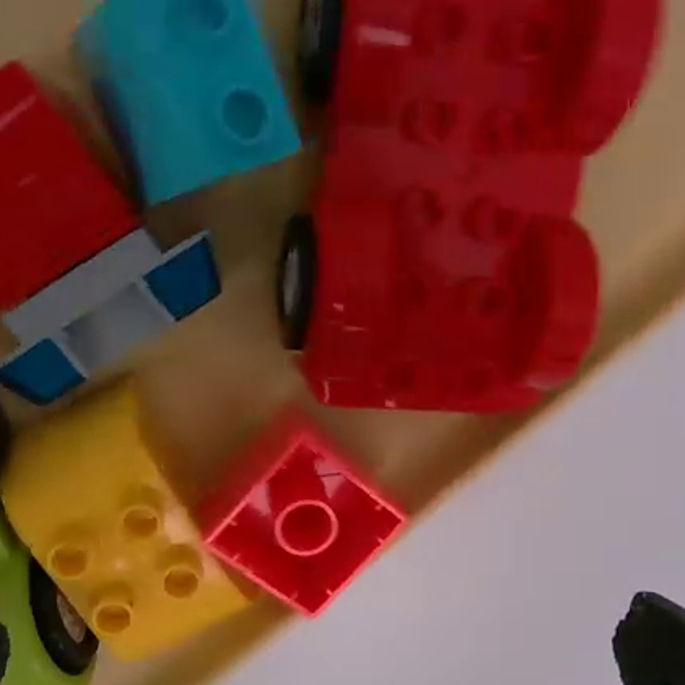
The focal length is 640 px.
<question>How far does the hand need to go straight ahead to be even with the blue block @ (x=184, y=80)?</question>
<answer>~4.7 cm.</answer>
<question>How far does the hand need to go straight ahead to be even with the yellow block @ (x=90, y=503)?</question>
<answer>~3.9 cm.</answer>
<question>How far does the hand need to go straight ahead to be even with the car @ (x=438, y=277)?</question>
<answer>~5.1 cm.</answer>
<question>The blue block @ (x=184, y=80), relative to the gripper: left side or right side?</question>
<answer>Left.</answer>
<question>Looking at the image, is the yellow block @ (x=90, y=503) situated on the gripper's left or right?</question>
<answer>Left.</answer>
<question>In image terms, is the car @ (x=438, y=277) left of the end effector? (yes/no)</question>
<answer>No.</answer>
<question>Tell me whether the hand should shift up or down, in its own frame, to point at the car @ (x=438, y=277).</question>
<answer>Up.</answer>
